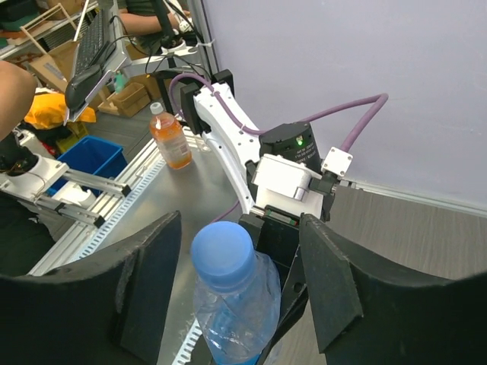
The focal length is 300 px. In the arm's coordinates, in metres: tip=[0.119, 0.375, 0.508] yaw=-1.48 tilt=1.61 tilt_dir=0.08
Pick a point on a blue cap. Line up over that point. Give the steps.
Blue cap: at (222, 247)
Spot straight below the gripper: (241, 227)
Error right in the image ≈ -0.009 m
Error up in the image ≈ -0.011 m
Image right, in the arm's axes = (cos(yaw), sin(yaw)) = (cos(-1.48), sin(-1.48)) = (0.091, -0.996)
Image up, in the arm's axes = (-sin(yaw), cos(yaw)) = (0.996, 0.091)
Move = error right * image right + error up * image up = -0.009 * (0.091, -0.996) + (-0.011) * (0.996, 0.091) = (-0.012, 0.008) m
Goal = tip + move = (0.119, 0.375) + (-0.012, 0.008) = (0.107, 0.383) m
Distance to move = sqrt((-0.012)^2 + 0.008^2) = 0.014 m
Lined up before moving (within 0.02 m)? 0.014 < 0.02, so yes
